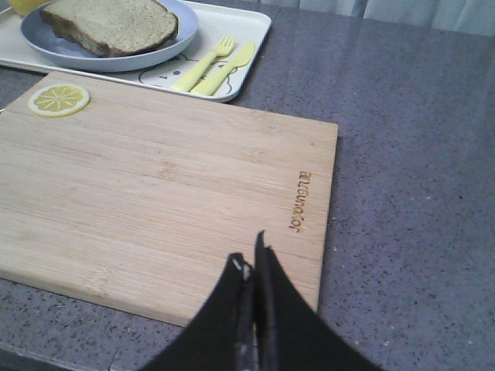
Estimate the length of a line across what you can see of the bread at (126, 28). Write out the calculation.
Physical span ~ 15.4 cm
Edge pixels: (52, 28), (177, 28)
Apparent span = 177 - 52 = 125 px
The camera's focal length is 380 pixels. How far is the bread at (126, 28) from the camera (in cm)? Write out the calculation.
Distance = focal length * physical span / apparent span = 380 * 15.4 / 125 = 46.8 cm
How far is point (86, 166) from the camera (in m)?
0.34
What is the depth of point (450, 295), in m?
0.28
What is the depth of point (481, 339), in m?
0.26
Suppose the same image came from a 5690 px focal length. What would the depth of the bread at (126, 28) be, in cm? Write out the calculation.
Distance = focal length * physical span / apparent span = 5690 * 15.4 / 125 = 701.0 cm
